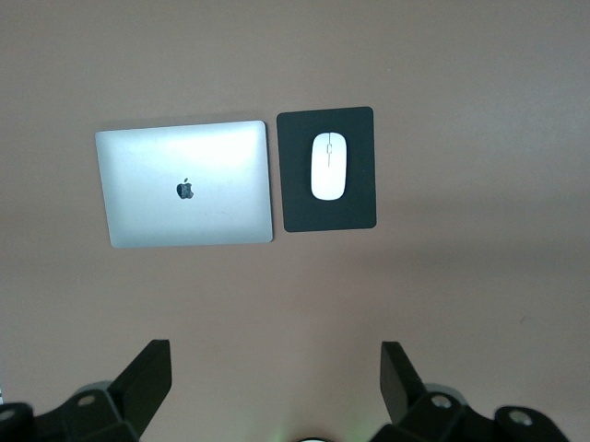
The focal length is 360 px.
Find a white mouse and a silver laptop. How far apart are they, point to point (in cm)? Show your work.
White mouse: pixel (328, 152), depth ~ 59.5 cm
Silver laptop: pixel (182, 184), depth ~ 63.5 cm
Difference in the image plane ~ 26.0 cm
Depth difference = 63.5 - 59.5 = 4.0 cm
Straight-line distance = sqrt(difference in the image plane**2 + depth difference**2) = sqrt(26.0**2 + 4.0**2) = 26.3 cm
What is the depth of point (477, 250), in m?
0.63
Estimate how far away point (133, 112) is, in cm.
62.3
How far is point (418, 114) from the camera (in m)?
0.60
